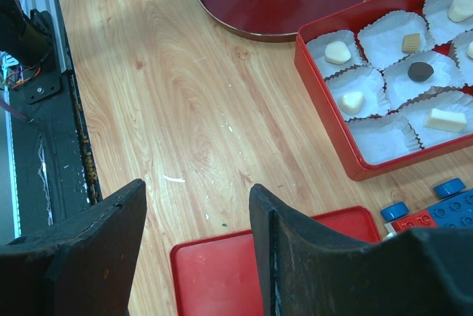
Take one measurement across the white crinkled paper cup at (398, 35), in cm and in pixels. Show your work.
True span: about 8.8 cm
Opposite edges: (363, 50), (426, 24)
Apparent span = sqrt((426 - 363)^2 + (50 - 24)^2) = 68 px
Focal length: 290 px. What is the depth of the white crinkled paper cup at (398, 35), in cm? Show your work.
Depth = focal length * true span / apparent span = 290 * 8.8 / 68 = 37.5 cm
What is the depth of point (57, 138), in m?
0.473
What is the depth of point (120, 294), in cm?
10.8
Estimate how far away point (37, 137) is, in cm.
47.8
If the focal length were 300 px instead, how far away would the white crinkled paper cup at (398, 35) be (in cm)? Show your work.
Depth = focal length * true span / apparent span = 300 * 8.8 / 68 = 38.8 cm
